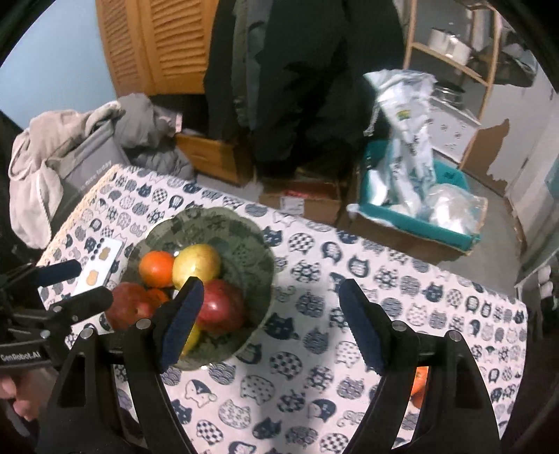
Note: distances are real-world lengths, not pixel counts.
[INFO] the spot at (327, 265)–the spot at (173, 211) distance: 30.0 cm
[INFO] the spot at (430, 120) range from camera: 45.5 cm
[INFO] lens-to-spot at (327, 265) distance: 30.1 cm
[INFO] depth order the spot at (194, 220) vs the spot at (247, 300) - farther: the spot at (194, 220)
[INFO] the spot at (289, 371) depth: 21.9 cm
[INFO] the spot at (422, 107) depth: 37.6 cm
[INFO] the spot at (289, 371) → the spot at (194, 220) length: 29.2 cm
